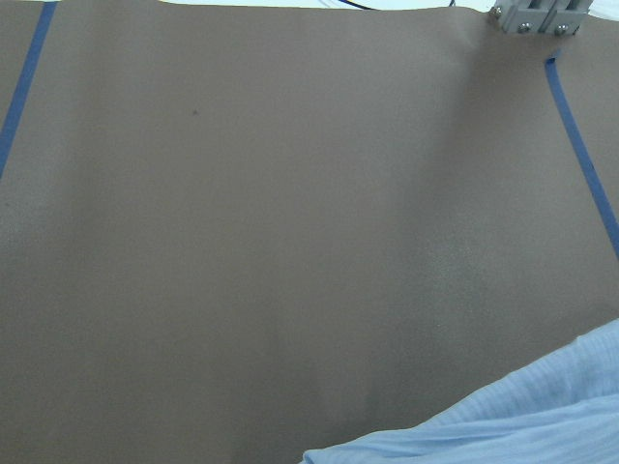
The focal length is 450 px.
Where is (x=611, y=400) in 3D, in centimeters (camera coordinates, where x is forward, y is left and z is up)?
(23.3, -15.8, -8.7)

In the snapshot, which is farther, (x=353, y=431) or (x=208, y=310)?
(x=208, y=310)

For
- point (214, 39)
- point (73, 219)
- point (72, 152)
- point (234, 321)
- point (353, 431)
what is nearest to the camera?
point (353, 431)

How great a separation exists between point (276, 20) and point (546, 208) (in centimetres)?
25.3

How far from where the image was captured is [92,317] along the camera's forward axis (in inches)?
9.63

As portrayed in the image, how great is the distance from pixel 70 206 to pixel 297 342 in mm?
162

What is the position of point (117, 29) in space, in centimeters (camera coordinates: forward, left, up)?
(34.7, 14.9, 15.9)

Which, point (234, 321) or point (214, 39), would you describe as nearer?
point (234, 321)

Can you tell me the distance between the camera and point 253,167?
0.982 feet

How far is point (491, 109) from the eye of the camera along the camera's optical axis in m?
0.339

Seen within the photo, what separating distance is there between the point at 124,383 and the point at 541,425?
8.38 inches

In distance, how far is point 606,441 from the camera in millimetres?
225

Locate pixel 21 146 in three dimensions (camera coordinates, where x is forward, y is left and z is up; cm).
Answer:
(29.2, 18.8, 5.8)

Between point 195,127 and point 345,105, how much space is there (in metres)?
0.109

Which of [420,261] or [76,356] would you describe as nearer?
[76,356]

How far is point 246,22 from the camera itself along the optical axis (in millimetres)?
364

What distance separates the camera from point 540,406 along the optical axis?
9.07 inches

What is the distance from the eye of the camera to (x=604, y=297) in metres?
0.274

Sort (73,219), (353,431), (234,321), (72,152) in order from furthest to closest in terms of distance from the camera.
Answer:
(72,152) → (73,219) → (234,321) → (353,431)

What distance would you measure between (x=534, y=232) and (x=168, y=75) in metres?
0.278

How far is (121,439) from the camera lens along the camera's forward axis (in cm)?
21.8

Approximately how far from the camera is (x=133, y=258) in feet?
0.861

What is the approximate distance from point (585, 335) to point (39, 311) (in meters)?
0.299
